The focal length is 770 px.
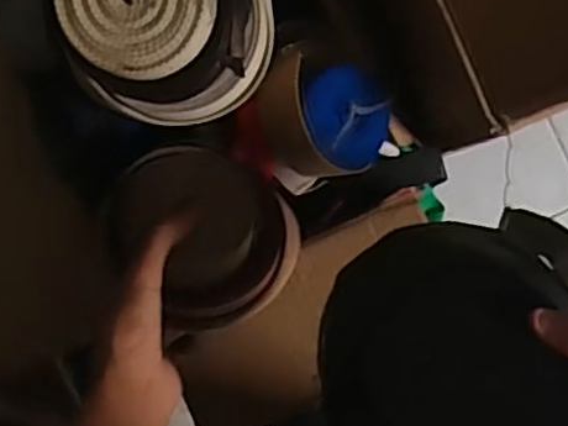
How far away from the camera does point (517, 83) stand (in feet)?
2.879

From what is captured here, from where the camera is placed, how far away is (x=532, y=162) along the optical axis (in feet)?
4.161

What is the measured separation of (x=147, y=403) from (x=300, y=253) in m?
0.195

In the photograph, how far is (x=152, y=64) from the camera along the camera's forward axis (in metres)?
0.395

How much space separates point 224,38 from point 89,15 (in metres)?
0.071

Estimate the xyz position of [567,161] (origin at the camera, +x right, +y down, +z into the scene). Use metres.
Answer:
(0.449, -0.081, 1.259)

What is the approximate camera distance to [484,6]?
2.832ft

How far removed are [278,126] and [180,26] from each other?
0.154m

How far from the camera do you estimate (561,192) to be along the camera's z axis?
4.175 ft

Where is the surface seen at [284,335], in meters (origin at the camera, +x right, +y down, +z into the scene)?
(0.000, 0.090, 0.563)

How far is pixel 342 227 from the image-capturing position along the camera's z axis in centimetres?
57.1

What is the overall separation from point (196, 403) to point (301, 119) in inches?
8.48

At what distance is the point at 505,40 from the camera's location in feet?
2.849

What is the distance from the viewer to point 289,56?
0.521 meters

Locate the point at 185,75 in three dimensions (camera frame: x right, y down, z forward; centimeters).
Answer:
(-5.4, -7.4, 42.2)

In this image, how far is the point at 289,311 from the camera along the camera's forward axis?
1.855ft
